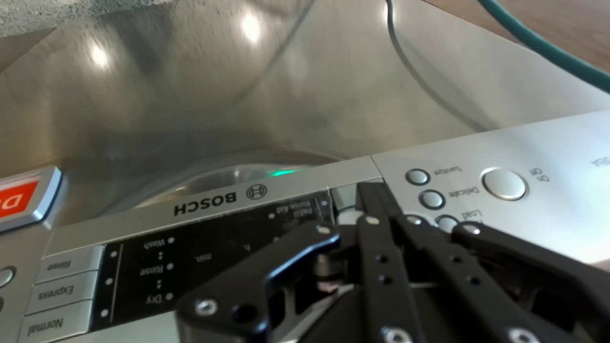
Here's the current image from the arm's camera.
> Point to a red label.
(18, 197)
